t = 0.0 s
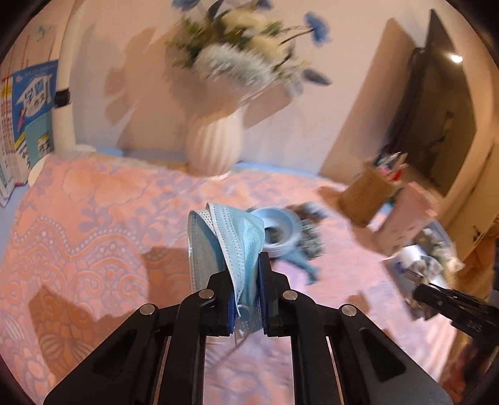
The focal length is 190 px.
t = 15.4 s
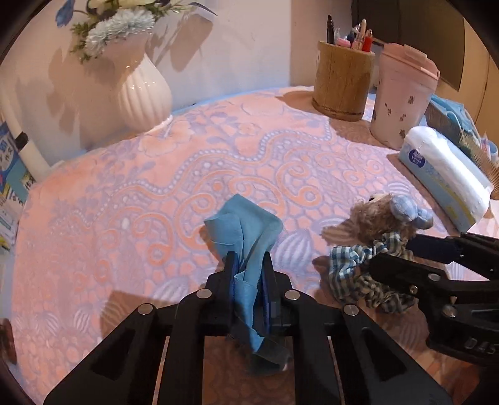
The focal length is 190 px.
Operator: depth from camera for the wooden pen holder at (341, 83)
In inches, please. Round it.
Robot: 8 in
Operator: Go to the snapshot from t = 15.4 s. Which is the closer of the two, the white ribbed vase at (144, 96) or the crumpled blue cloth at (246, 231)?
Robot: The crumpled blue cloth
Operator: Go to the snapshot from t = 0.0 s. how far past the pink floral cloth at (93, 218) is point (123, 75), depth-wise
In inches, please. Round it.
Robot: 2 in
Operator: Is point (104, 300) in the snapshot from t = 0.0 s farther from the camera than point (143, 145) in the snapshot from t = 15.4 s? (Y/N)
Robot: N
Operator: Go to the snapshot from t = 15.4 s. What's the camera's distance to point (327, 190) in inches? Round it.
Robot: 6 in
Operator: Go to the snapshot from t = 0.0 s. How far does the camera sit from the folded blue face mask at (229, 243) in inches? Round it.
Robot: 4 in
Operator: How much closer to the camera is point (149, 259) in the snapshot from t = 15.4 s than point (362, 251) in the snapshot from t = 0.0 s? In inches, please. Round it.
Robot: 6 in
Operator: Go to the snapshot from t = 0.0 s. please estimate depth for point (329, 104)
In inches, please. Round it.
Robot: 14 in
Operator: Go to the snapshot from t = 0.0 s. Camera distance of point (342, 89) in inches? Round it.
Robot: 13 in
